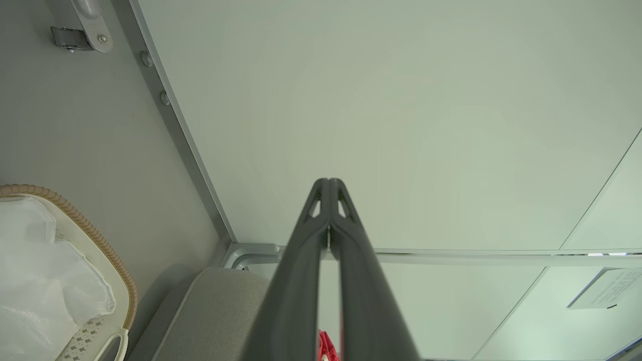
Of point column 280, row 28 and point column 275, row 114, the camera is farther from point column 275, row 114.
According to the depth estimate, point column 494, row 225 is 72.5 centimeters from the camera.
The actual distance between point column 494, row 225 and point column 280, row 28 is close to 78.7 centimeters.
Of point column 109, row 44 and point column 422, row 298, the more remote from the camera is point column 422, row 298.
